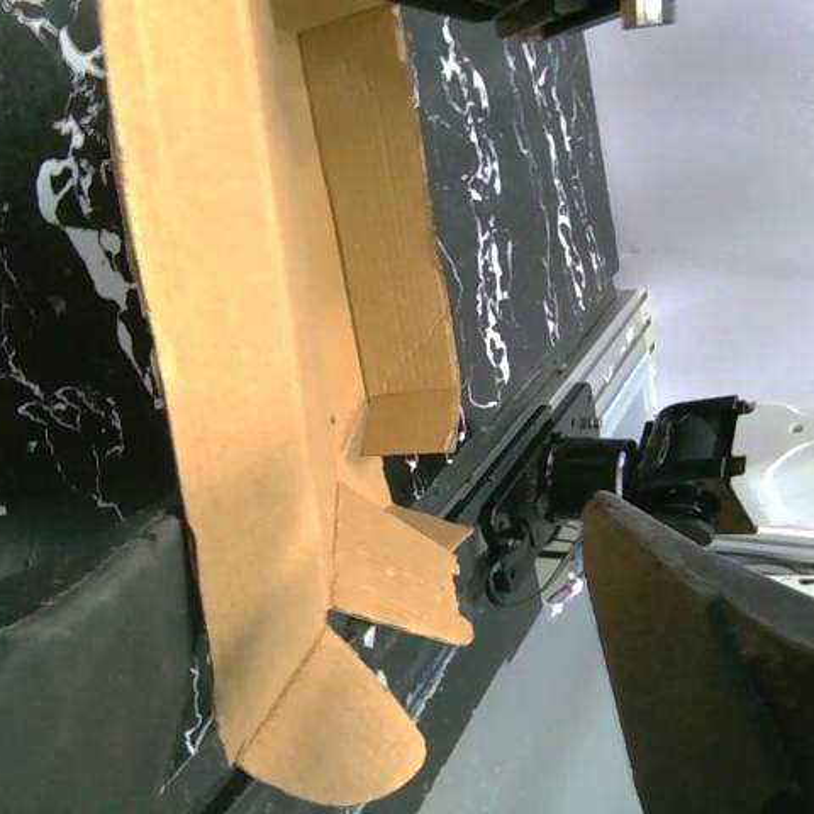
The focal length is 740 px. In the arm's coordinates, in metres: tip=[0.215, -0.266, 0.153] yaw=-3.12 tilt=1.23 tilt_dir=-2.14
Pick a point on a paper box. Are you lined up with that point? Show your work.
Paper box: pixel (233, 128)
Spot straight below the gripper: (19, 476)
Gap right in the picture ≈ -0.039 m (measured parallel to the ground, though from here the point appears right of the landing spot)
Gap up in the picture ≈ 0.064 m
Picture right, in the arm's axes = (cos(yaw), sin(yaw)) = (cos(-3.12), sin(-3.12)) = (-1.000, -0.022)
Picture up, in the arm's axes = (-sin(yaw), cos(yaw)) = (0.022, -1.000)
Move = gap right · picture right + gap up · picture up = -0.039 · (-1.000, -0.022) + 0.064 · (0.022, -1.000) = (0.040, -0.063) m
Goal = tip + move = (0.215, -0.266) + (0.040, -0.063) = (0.255, -0.329) m
Distance to move = √(0.040² + (-0.063)²) = 0.075 m
Lined up (within 0.02 m)? 0.075 ≥ 0.02, so no
